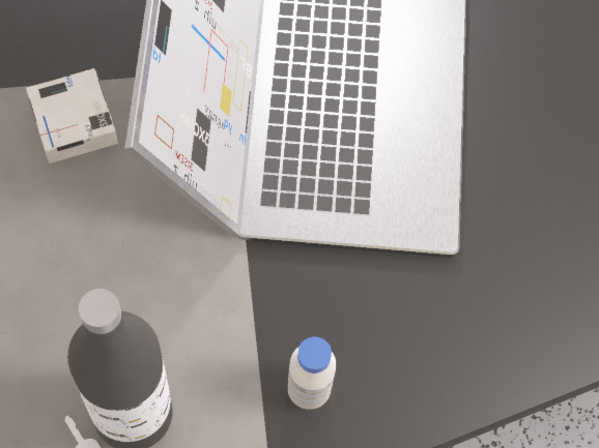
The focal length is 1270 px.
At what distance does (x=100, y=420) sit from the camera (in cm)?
111.1

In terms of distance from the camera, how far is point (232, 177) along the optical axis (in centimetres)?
127.4

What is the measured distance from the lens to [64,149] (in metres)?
1.30

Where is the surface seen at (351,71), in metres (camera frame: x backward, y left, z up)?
(-1.354, -0.056, 0.162)

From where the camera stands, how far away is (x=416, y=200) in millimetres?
1299

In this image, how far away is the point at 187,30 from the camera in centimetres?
122.1

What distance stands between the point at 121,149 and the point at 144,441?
31.9 cm

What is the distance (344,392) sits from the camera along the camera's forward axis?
4.039 feet

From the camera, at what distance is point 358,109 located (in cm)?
133.8

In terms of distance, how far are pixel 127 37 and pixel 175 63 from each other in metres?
0.20

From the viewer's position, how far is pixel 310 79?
4.429 feet

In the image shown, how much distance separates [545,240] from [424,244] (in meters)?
0.13

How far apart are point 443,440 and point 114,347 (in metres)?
0.38

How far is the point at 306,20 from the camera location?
1.38 metres

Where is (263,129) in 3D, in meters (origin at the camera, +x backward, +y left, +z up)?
(-1.324, 0.037, 0.098)

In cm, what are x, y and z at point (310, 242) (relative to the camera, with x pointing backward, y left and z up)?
(-127.8, -1.1, -1.9)
